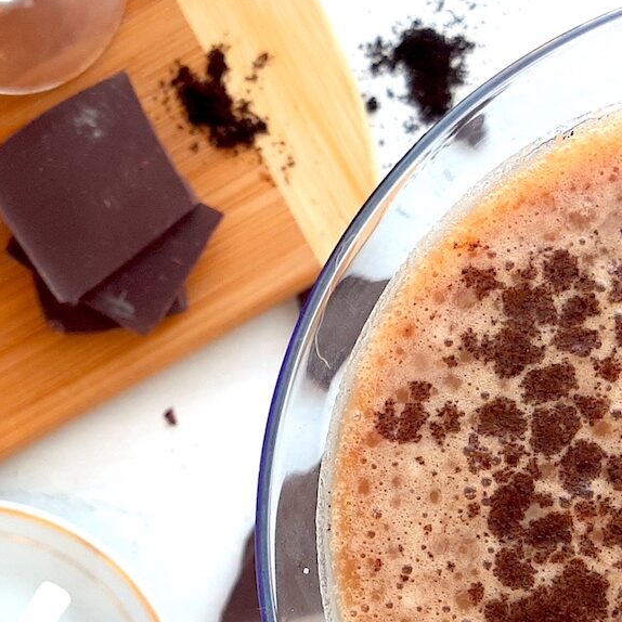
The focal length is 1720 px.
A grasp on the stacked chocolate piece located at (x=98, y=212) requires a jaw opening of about 53 mm.
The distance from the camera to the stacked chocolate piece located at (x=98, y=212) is 475 mm.
